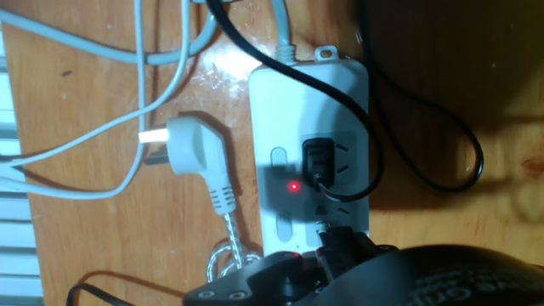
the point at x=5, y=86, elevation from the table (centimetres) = 0.0
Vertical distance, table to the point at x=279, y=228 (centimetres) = 3.2
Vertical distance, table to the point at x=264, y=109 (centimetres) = 3.1
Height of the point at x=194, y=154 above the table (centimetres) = 3.3
